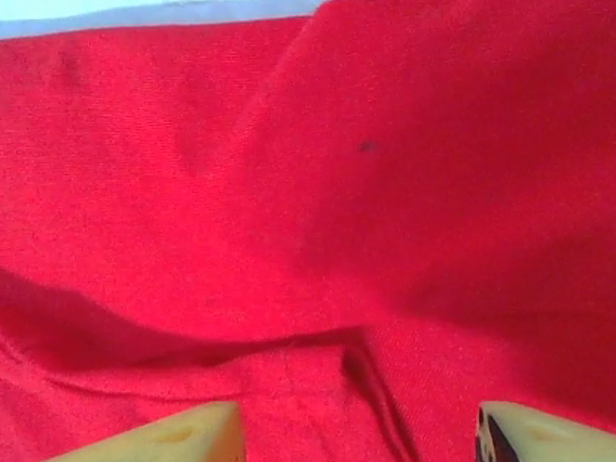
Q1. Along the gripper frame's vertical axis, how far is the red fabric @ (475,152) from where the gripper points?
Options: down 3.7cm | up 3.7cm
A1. up 3.7cm

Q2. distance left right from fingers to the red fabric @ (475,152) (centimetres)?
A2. right 2.0cm

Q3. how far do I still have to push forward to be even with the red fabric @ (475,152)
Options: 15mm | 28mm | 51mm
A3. 28mm

